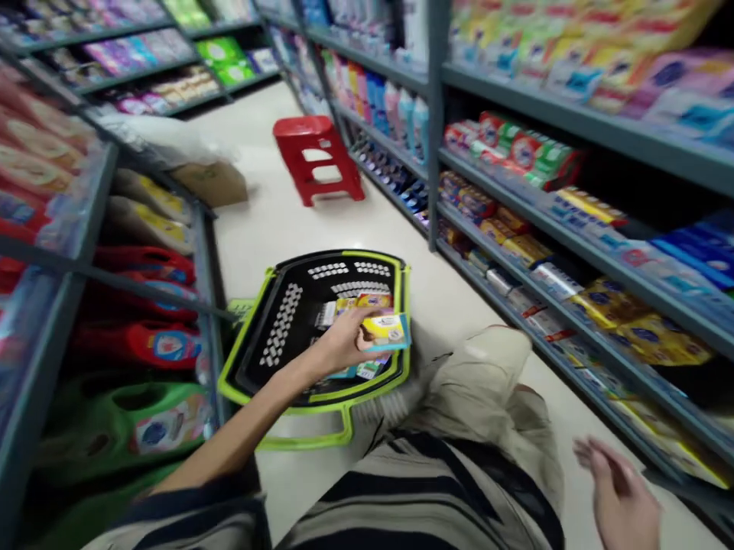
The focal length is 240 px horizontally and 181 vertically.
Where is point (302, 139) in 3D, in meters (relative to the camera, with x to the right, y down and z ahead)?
(-0.275, -0.838, 1.224)

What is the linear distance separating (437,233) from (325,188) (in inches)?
32.52

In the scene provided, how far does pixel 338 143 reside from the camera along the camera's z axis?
51.70 inches

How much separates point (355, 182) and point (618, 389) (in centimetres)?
158.8

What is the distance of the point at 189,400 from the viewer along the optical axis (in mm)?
768

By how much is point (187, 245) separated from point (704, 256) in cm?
150.9

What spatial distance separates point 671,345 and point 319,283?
86.5 cm

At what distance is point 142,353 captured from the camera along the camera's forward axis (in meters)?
0.794

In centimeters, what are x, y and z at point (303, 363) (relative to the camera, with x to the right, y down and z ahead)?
(-8.0, 16.1, 36.0)

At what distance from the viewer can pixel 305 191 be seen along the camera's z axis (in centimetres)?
144.2

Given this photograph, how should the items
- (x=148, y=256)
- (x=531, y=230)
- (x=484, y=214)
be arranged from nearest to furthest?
(x=531, y=230) < (x=484, y=214) < (x=148, y=256)

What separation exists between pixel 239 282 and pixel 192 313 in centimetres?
67.8

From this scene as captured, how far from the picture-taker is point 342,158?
51.97 inches

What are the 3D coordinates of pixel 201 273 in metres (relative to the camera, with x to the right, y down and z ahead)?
(-0.615, -0.009, 1.134)

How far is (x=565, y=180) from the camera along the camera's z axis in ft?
1.242

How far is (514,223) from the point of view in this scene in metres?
0.545

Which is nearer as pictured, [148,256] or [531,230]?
[531,230]

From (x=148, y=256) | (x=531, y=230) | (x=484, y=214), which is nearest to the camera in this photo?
(x=531, y=230)

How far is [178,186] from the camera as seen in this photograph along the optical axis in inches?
58.47

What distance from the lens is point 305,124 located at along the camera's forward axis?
4.016 feet

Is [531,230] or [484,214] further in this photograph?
[484,214]

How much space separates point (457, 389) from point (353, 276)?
0.542m
